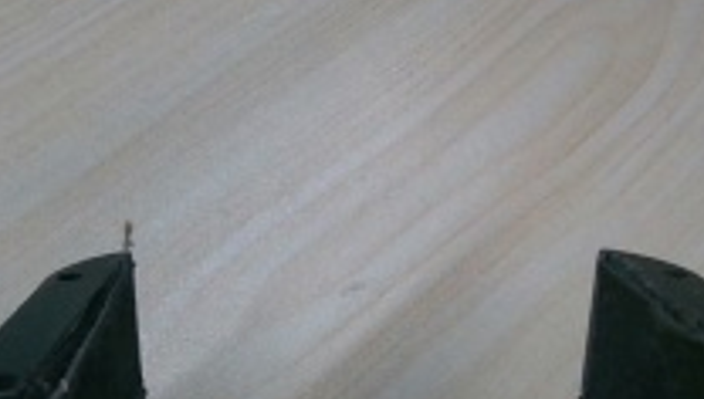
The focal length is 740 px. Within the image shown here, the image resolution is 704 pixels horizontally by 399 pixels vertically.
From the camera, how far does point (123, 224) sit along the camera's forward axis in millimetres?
127

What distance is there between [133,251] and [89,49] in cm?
4.7

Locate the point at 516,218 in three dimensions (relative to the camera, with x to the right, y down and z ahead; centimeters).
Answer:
(3.1, 0.4, 14.0)

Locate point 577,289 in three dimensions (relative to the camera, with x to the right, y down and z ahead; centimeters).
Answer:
(4.0, 1.6, 13.5)

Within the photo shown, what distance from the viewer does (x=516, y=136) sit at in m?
0.15

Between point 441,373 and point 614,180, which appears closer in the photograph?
point 441,373

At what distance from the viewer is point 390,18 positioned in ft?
0.53

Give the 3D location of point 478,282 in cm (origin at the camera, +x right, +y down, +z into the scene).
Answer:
(2.2, 1.5, 13.2)

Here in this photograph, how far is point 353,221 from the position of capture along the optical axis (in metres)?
0.14

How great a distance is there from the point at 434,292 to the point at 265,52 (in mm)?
60

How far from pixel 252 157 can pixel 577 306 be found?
65mm

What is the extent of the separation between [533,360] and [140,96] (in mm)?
88

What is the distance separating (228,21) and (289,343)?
7.1cm

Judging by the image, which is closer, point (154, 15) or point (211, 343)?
point (211, 343)

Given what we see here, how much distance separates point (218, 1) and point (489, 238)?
0.246 feet

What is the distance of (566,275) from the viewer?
0.14 meters

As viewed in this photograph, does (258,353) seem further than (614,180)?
No

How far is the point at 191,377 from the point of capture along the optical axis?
0.12 m

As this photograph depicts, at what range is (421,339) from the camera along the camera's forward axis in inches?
4.93

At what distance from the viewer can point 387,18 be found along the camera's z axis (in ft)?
0.53

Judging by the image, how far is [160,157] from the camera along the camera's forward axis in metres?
0.14
